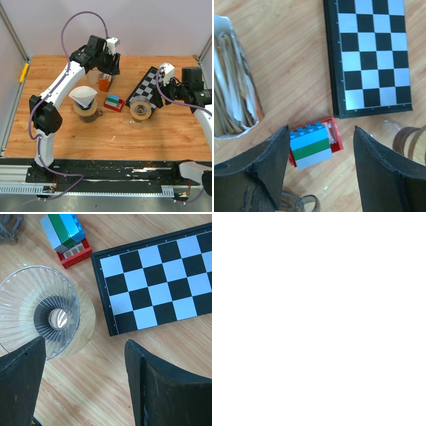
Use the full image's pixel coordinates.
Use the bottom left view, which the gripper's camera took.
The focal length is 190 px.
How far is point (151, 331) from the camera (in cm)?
37.5
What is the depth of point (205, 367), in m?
0.364
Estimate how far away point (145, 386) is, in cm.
8.7
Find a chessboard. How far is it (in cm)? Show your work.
Location: (189, 271)
Opposite edges: (178, 231), (199, 315)
Span in pixels = √((199 − 178)² + (315 − 231)²) = 87 px
Actual span ≈ 15.8 cm
Depth = focal length × actual span / span in pixels = 190 × 15.8 / 87 = 34.5 cm
